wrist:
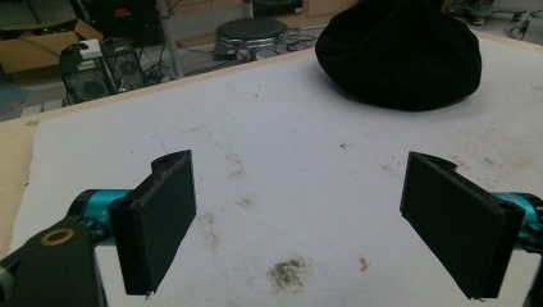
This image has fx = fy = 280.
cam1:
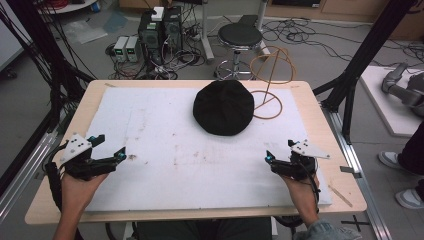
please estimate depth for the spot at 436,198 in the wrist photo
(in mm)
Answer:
87 mm
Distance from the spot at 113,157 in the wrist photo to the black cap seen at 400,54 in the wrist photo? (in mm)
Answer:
366 mm
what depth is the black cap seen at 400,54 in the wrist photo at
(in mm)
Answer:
354 mm
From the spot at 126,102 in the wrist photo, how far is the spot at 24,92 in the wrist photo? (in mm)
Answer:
2007 mm
